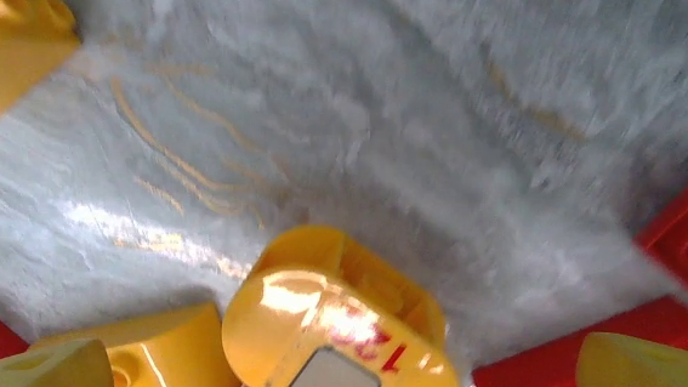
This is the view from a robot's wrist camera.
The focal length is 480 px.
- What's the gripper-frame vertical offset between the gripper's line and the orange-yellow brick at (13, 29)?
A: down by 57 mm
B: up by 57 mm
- B
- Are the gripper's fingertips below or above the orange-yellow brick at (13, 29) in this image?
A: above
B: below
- B
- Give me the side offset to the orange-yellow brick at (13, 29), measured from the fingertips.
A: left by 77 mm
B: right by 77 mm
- A
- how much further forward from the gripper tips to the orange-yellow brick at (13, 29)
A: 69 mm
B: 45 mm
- B
